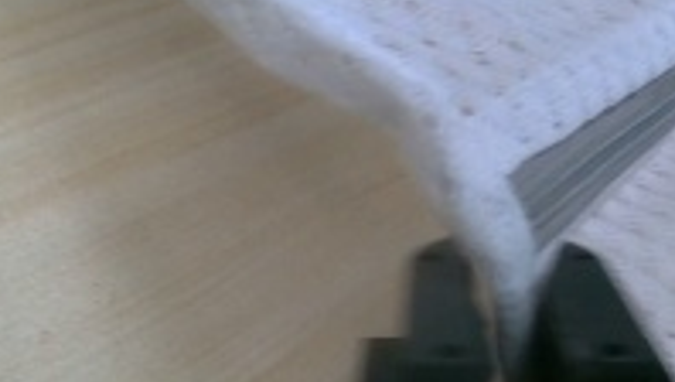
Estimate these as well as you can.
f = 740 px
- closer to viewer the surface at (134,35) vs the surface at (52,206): surface at (52,206)
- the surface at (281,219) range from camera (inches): 6
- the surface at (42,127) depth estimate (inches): 5
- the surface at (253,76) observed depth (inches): 7
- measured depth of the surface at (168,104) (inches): 6
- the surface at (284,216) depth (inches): 6
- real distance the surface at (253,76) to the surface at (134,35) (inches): 1
